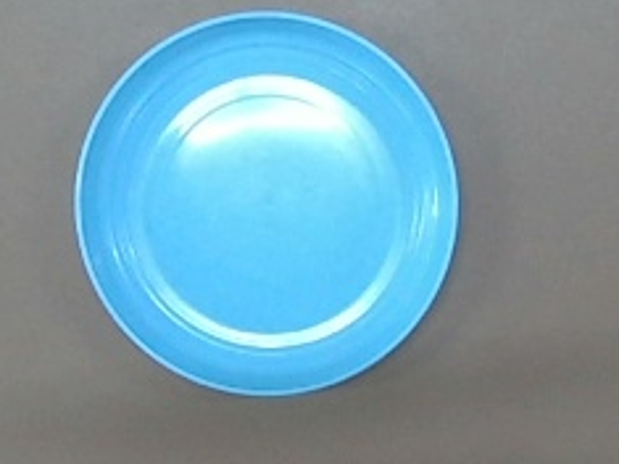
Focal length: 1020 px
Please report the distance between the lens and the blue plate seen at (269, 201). Around 0.542 m.
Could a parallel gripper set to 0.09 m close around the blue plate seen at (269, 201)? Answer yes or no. No.
